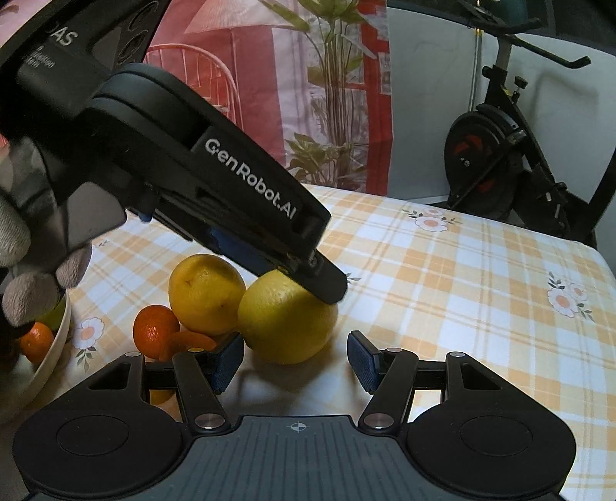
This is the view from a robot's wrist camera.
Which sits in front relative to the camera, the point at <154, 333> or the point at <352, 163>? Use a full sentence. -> Between the point at <154, 333> and the point at <352, 163>, the one more in the foreground is the point at <154, 333>.
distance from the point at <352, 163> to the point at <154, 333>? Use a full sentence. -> Between the point at <352, 163> and the point at <154, 333>, the distance is 845 mm.
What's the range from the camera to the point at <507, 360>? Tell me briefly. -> The camera depth at the point at <507, 360> is 150 mm.
